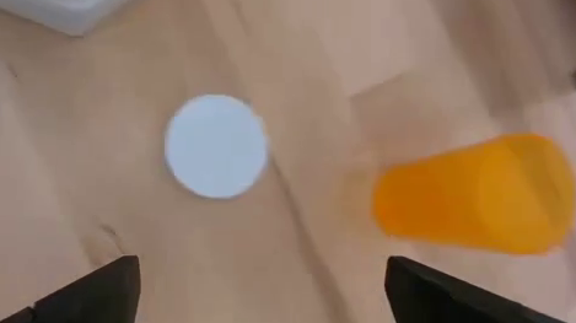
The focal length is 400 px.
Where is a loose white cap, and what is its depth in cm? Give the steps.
Location: (217, 145)
Endpoints: (216, 95), (216, 198)
Size in pixels = 198 - 95 = 103 px
True size ≈ 4.6 cm
Distance from the camera = focal length × true size / size in pixels = 400 × 4.6 / 103 = 17.9 cm
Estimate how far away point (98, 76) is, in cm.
17.2
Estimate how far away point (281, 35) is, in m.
0.188
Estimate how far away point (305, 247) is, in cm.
18.7
